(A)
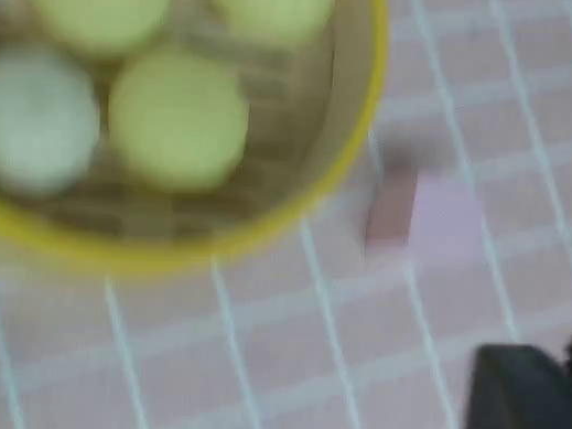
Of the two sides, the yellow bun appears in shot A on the left.
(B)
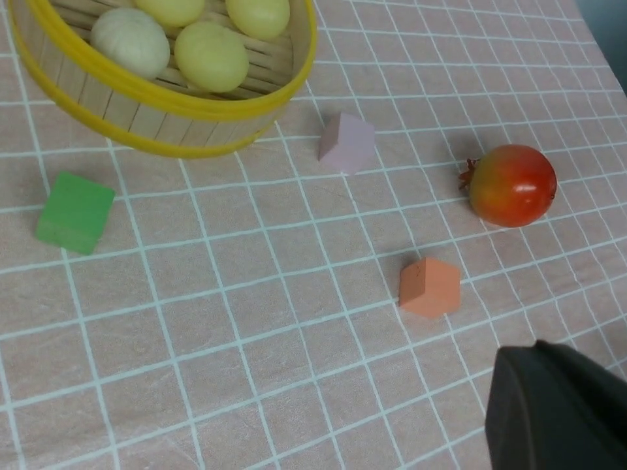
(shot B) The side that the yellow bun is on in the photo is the left.
